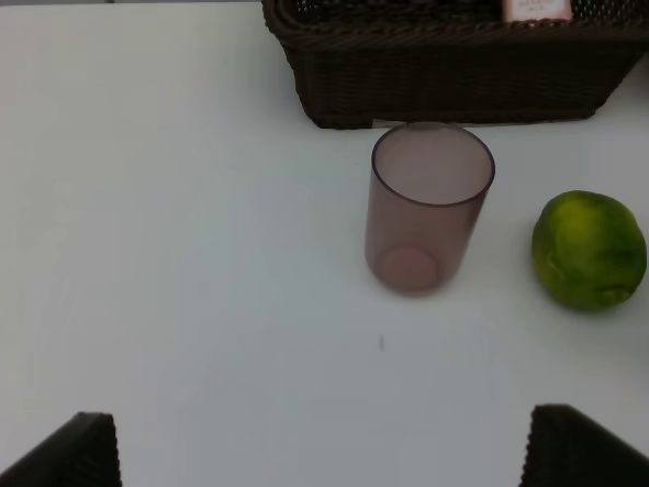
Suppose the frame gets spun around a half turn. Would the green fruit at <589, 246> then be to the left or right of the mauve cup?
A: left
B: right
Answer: A: left
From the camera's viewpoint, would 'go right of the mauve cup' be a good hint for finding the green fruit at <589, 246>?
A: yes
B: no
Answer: A: yes
